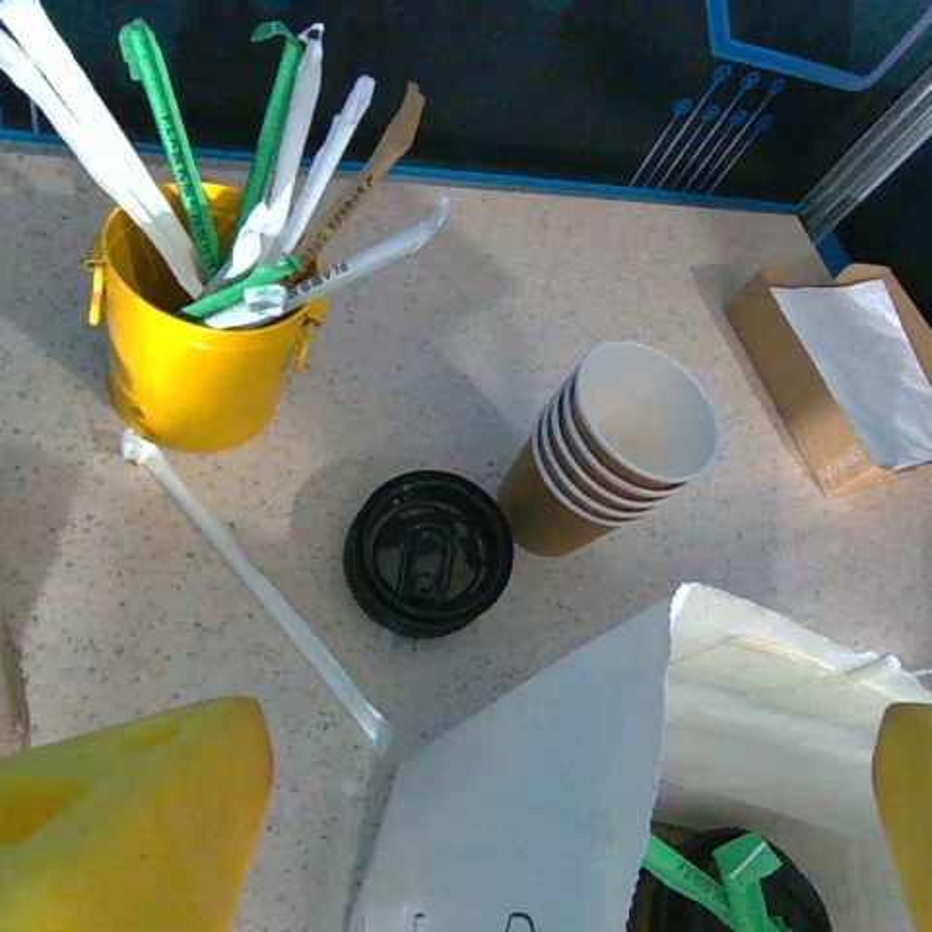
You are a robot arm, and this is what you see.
Question: lateral/vertical alignment correction for the bag at column 542, row 779
Answer in millimeters. Roughly is fine. Positive means right and down.
Answer: [-8, +107]

Question: What is the depth gap between the gripper fingertips and the bag at column 542, row 779, along the approach direction only? Answer in millimeters. Roughly is fine.
Answer: 85

